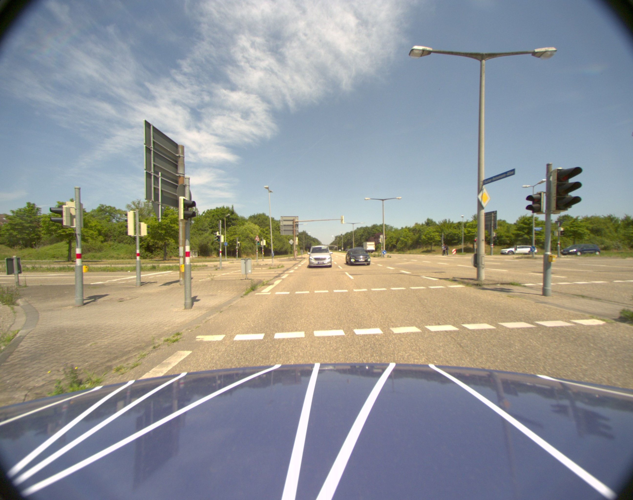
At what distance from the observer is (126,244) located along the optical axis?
39.6 m

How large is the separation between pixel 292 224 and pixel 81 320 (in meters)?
27.6

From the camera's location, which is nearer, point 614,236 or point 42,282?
point 42,282

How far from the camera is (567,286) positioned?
8.34 m

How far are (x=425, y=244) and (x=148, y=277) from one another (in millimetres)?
57602

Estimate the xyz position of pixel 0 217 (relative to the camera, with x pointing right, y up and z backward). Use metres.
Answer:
(-59.98, 6.55, -42.02)

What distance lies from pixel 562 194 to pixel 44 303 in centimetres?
1621

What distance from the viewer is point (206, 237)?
41471mm

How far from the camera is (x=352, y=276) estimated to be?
12.9 metres

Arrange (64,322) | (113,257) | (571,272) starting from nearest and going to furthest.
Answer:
(64,322) → (571,272) → (113,257)

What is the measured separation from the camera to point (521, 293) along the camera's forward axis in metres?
7.43

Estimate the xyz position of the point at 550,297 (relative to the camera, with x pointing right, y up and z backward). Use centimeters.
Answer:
(654, -127, -624)

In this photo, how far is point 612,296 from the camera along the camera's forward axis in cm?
674

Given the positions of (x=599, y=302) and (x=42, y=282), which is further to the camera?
(x=42, y=282)

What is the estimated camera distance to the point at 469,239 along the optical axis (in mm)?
48401

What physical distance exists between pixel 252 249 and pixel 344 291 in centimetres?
4454

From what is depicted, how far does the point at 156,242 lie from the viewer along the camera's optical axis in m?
37.8

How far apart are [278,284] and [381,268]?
8.96 m

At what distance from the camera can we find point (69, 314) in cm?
633

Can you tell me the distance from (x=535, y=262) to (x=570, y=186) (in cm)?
1689

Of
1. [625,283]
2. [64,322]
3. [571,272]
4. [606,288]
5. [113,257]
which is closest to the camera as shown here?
[64,322]

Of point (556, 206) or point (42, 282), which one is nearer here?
point (556, 206)

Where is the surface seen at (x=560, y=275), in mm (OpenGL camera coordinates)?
(12082, -1155, -11076)
